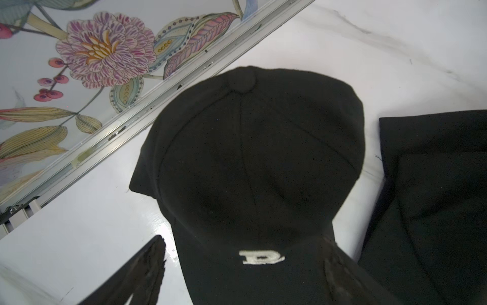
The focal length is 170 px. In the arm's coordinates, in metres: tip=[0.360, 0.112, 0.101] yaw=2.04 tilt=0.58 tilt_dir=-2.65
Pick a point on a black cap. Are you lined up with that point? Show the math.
Black cap: at (249, 166)
Going straight down, the gripper lands at: (242, 207)
Offset right in the image ≈ 0.005 m
Offset up in the image ≈ 0.041 m
Image right, in the arm's axes = (cos(yaw), sin(yaw)) = (cos(2.04), sin(2.04)) = (-0.452, 0.892)
Image up, in the arm's axes = (-sin(yaw), cos(yaw)) = (-0.892, -0.452)
Move = offset right * image right + offset up * image up = 0.005 * (-0.452, 0.892) + 0.041 * (-0.892, -0.452) = (-0.039, -0.014) m
Goal = tip + move = (0.360, 0.112) + (-0.039, -0.014) = (0.321, 0.098) m
Length of the move = sqrt((-0.039)^2 + (-0.014)^2) = 0.041 m
Lined up (within 0.02 m)? 0.041 >= 0.02, so no
